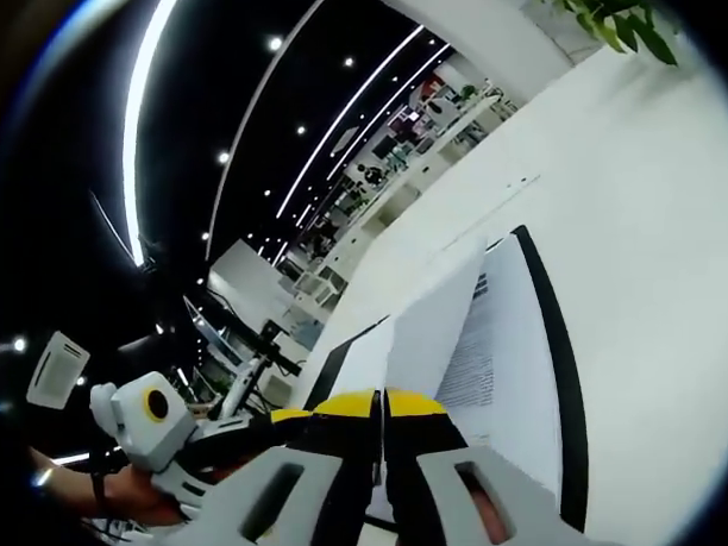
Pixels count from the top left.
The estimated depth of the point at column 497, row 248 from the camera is 10.9 in.
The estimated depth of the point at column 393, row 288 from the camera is 20.7 in.
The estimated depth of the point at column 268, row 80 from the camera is 78.6 in.
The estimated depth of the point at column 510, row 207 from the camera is 12.6 in.
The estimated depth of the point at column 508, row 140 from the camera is 20.7 in.
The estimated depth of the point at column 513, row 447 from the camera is 4.1 in.
